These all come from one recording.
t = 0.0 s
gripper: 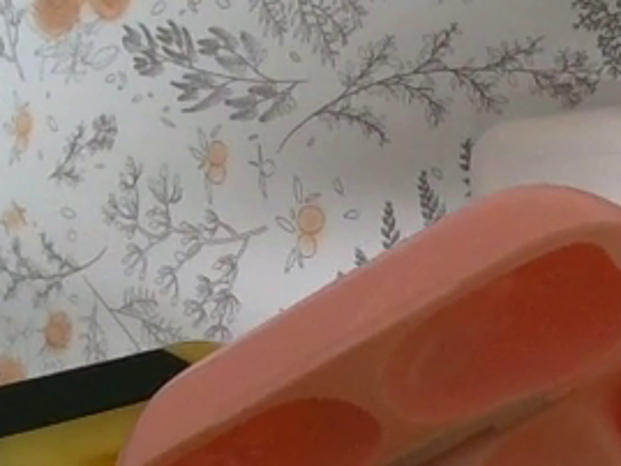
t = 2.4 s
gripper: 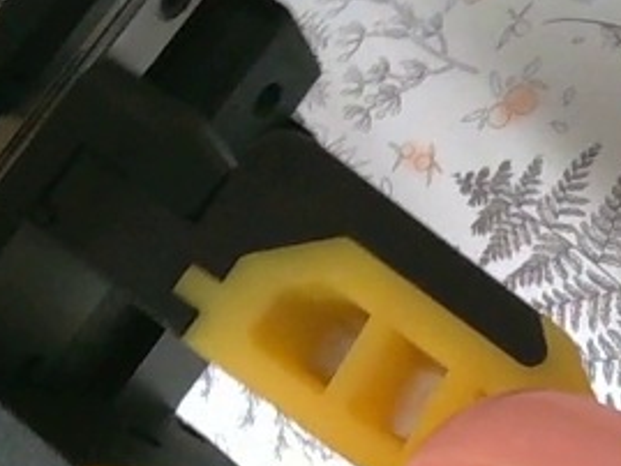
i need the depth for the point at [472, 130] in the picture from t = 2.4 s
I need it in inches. 13.6 inches
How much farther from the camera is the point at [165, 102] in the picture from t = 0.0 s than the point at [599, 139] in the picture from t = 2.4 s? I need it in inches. 3.3 inches
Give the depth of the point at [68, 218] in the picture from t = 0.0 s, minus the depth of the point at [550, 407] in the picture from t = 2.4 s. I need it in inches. 14.4 inches
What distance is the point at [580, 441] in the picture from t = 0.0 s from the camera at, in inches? 3.5 inches
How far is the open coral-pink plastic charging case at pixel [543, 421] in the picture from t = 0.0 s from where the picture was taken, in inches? 3.5 inches
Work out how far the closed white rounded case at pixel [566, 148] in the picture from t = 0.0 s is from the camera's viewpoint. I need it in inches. 10.4 inches
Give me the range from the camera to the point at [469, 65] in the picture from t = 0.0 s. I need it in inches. 12.0 inches
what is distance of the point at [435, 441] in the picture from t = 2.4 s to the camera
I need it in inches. 3.2 inches
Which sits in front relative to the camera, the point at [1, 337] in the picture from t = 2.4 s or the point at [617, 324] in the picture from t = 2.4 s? the point at [1, 337] in the picture from t = 2.4 s
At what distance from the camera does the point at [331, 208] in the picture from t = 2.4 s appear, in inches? 3.8 inches
